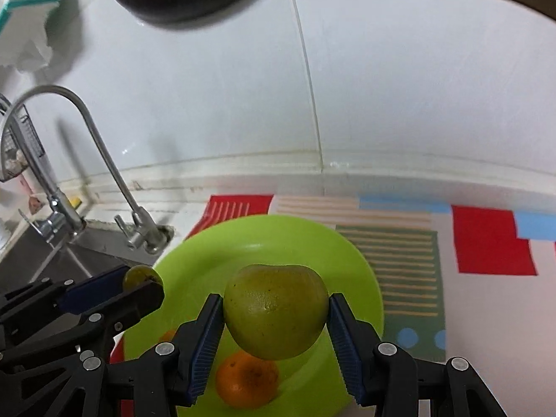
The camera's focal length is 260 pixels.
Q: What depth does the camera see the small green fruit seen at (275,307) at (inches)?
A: 3.8 inches
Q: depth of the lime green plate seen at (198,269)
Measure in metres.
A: 0.254 metres
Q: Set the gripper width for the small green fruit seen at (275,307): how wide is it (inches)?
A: 1.7 inches
